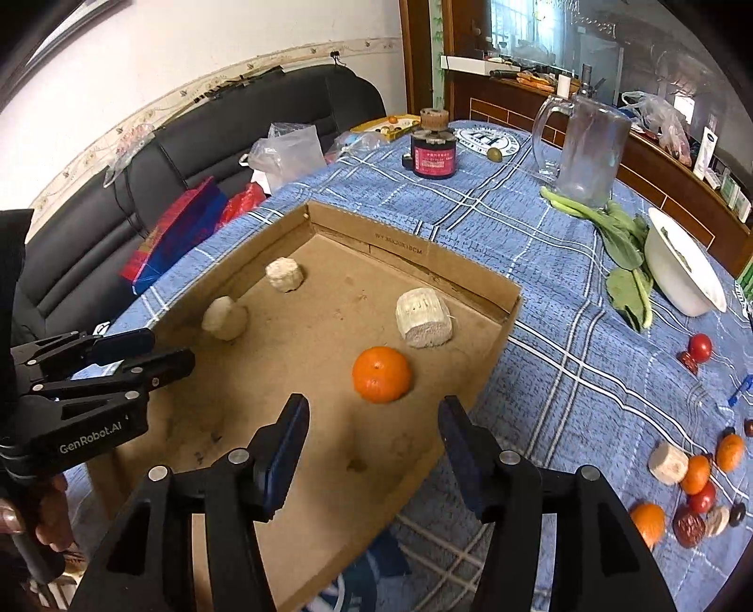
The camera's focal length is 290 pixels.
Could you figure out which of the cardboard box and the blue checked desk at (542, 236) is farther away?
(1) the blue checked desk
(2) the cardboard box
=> 1
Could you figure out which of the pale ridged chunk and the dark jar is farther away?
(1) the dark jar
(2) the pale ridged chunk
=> 1
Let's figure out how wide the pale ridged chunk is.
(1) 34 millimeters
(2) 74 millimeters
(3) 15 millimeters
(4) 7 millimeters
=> 1
